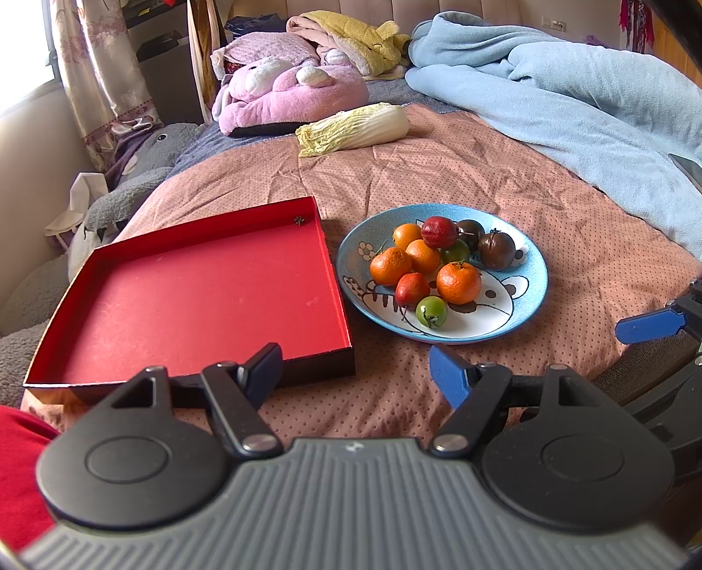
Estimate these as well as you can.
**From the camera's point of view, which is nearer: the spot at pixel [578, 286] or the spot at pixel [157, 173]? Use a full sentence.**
Of the spot at pixel [578, 286] and the spot at pixel [157, 173], the one in front from the camera's view is the spot at pixel [578, 286].

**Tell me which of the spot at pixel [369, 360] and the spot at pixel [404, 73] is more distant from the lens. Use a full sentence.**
Between the spot at pixel [369, 360] and the spot at pixel [404, 73], the object deeper in the scene is the spot at pixel [404, 73].

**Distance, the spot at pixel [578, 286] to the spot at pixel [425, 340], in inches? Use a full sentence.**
The actual distance between the spot at pixel [578, 286] and the spot at pixel [425, 340] is close to 7.5 in.

